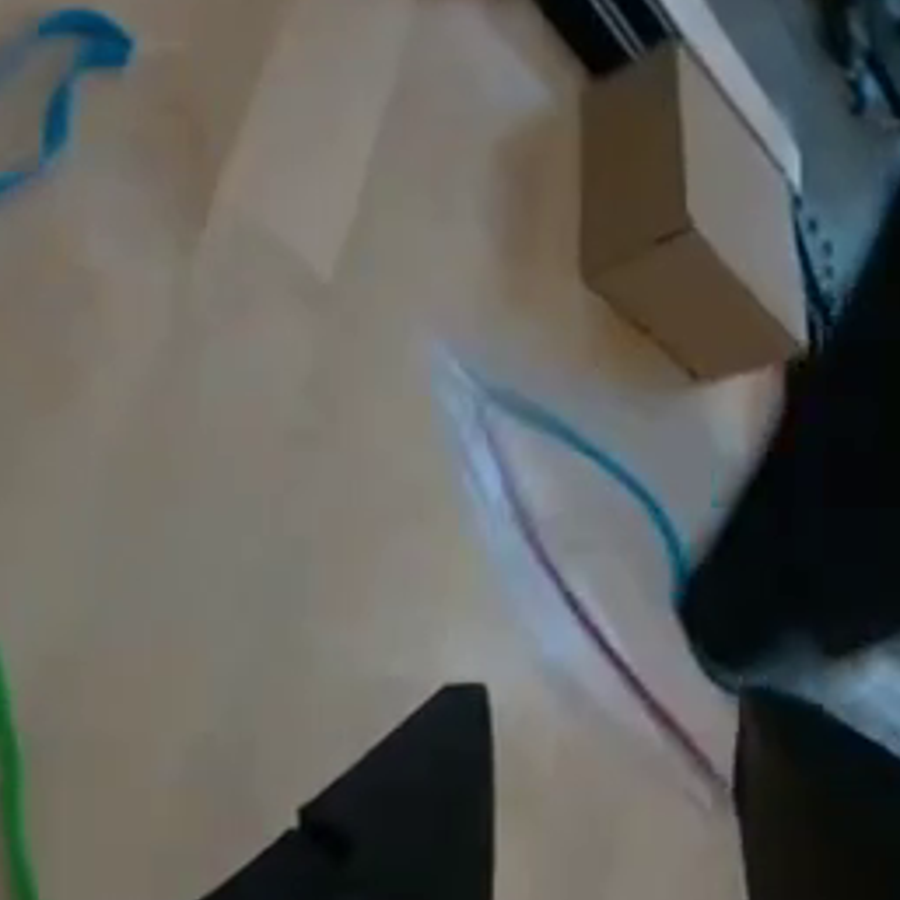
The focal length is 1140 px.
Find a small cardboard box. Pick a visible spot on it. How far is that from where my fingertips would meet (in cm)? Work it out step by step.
Where the fingertips would meet: at (609, 721), depth ≈ 10.9 cm
Small cardboard box: at (684, 194), depth ≈ 45.3 cm
Forward = object depth - fingertip depth = 45.3 - 10.9 = 34.4 cm
Right of the fingertips ≈ 6.4 cm
Down from the fingertips ≈ -15.1 cm
Straight-line distance = √(forward² + right² + down²) = √(34.4² + 6.4² + (-15.1)²) = 38.1 cm
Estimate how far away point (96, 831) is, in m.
0.235
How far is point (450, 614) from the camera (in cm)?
34.8
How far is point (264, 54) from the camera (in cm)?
34.7
